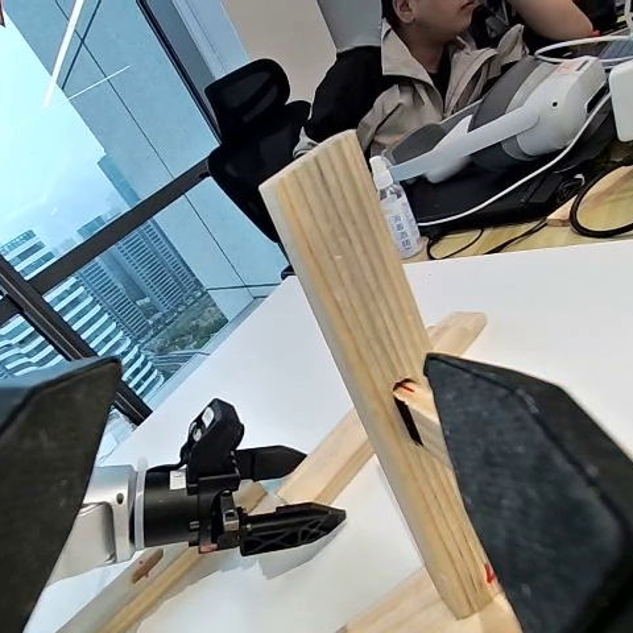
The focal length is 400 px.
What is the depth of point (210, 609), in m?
0.298
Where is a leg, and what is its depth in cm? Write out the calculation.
Position in the image: (364, 356)
Edges: (306, 158), (482, 608)
Size in pixels = √((482 - 306)² + (608 - 158)²) = 483 px
Real size ≈ 22.0 cm
Distance from the camera = focal length × real size / size in pixels = 400 × 22.0 / 483 = 18.2 cm
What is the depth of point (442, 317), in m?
0.414
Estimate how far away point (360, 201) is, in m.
0.156
